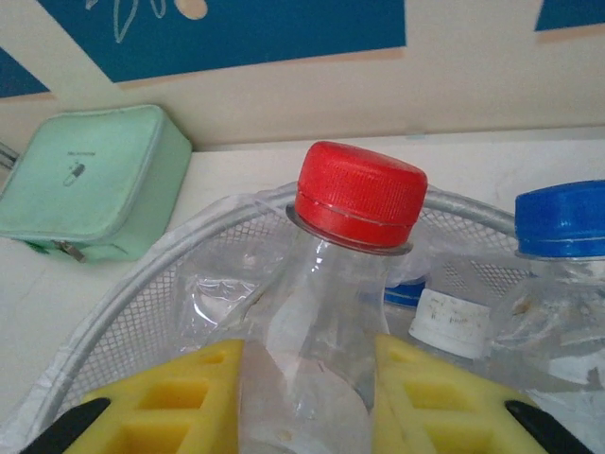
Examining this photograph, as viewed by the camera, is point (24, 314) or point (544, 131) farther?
point (24, 314)

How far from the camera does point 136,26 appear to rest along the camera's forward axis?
1.450ft

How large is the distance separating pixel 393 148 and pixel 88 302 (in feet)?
1.61

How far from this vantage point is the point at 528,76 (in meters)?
0.41

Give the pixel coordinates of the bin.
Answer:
(143,285)

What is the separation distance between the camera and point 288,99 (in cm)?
51.2

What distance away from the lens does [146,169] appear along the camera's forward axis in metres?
0.51

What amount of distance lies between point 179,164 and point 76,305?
0.843ft

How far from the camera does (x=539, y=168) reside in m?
0.44

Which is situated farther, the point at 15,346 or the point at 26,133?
the point at 26,133

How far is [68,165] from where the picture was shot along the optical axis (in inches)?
21.72

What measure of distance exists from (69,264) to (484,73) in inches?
25.22

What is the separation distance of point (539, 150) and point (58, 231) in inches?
24.62

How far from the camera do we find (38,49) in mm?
503

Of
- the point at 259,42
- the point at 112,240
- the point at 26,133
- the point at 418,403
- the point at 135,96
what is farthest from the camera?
the point at 26,133

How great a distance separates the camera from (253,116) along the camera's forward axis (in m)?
0.56

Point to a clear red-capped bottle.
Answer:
[326, 303]

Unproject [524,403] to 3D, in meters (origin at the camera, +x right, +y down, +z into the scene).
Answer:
(0.039, 0.031, 0.064)

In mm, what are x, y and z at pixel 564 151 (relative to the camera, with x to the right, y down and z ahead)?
(317, -90, 440)
